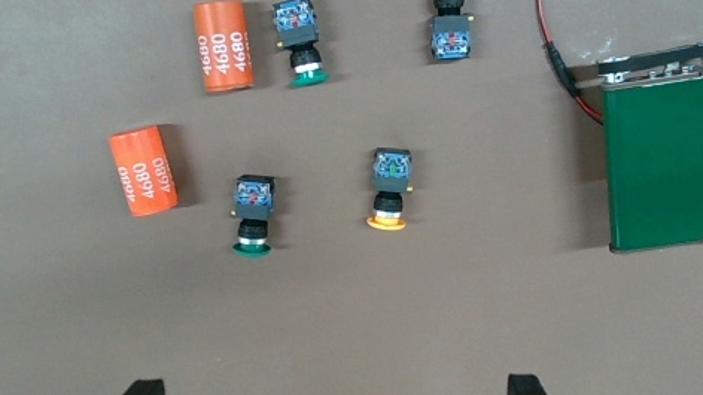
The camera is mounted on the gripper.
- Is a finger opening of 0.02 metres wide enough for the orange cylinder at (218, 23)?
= no
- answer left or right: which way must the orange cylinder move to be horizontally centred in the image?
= right
